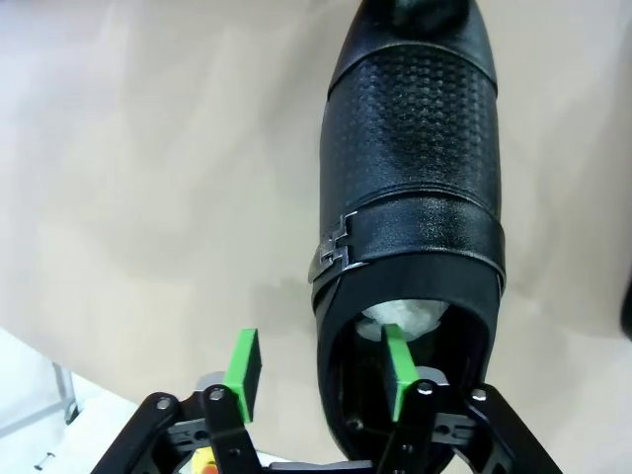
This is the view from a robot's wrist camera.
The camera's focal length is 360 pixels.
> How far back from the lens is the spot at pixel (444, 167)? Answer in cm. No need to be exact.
13cm or so.
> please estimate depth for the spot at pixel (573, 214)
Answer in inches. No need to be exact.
7in.
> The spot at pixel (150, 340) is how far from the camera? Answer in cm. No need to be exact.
It's roughly 25cm from the lens.
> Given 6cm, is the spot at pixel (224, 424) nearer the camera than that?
No.
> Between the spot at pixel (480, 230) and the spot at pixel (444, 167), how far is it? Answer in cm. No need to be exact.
Around 3cm, point to point.
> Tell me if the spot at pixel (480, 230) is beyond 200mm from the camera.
No.
